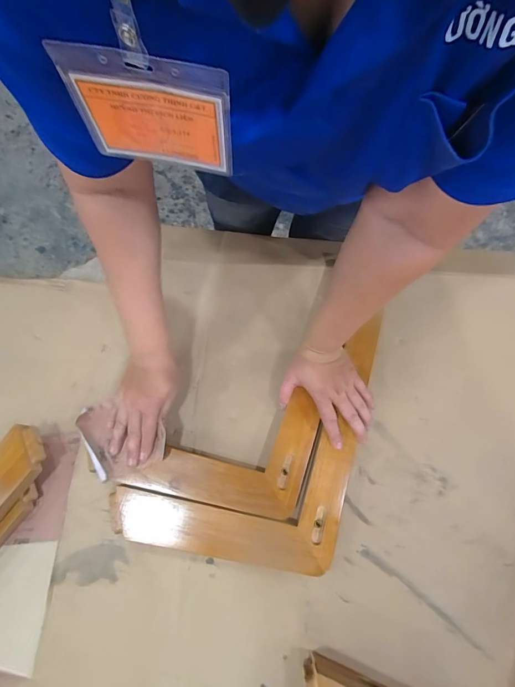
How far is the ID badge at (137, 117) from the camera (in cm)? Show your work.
Opposite edges: (43, 46), (228, 77)
True size ≈ 12.1 cm
Size in the image = √((228 - 43)² + (77 - 46)²) = 188 px
Focal length ≈ 360 px
Distance from the camera = focal length × true size / size in the image = 360 × 12.1 / 188 = 23.2 cm
